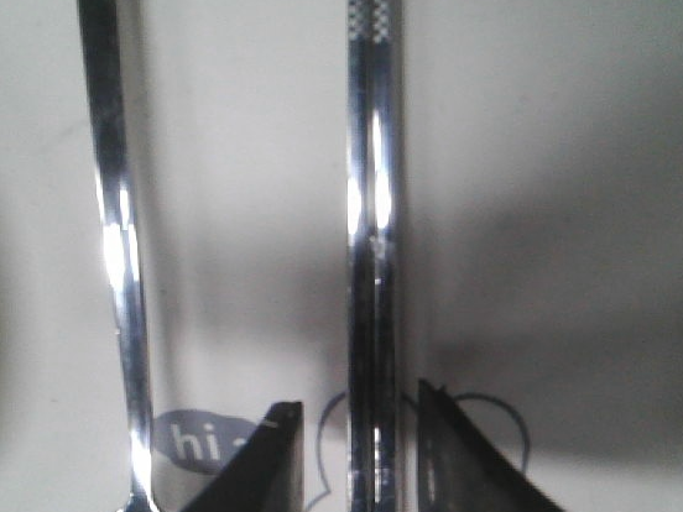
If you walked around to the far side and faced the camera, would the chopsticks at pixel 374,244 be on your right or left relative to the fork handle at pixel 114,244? left
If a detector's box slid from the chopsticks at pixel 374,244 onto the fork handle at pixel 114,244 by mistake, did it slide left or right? left
